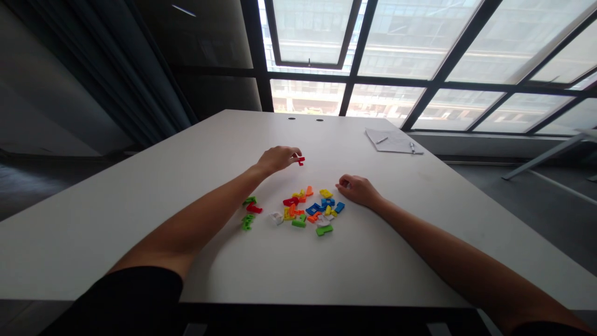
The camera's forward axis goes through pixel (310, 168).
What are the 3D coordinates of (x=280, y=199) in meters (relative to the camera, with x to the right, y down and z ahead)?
(-0.084, 0.115, 0.402)

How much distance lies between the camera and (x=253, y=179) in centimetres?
32.7

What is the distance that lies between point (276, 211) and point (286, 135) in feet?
3.936

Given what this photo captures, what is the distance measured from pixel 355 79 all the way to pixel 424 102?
2.772ft

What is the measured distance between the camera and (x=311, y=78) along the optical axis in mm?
1308

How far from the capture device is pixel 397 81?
138.8 centimetres

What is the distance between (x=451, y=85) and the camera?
4.655 feet

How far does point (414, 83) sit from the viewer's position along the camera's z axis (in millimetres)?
1417

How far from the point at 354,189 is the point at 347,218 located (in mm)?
96

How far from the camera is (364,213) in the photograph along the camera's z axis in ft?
1.220

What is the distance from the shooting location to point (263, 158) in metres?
0.391

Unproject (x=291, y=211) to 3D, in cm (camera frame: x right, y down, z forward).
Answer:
(-4.5, 13.9, 34.9)

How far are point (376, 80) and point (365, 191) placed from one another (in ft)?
5.094

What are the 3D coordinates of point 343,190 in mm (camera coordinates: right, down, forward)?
(93, 84, 412)

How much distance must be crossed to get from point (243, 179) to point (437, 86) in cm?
207.5

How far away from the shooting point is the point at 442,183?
0.510m

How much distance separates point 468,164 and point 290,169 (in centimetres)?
242.5

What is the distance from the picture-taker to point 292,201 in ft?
1.292
